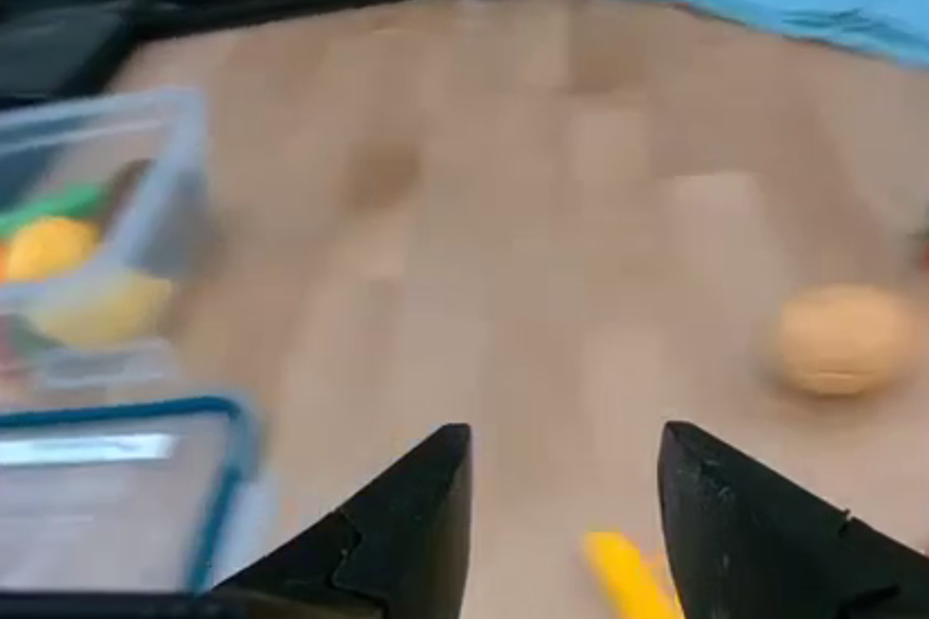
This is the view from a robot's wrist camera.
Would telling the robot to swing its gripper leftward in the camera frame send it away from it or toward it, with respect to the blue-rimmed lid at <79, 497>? toward it
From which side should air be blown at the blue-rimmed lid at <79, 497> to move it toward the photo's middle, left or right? left
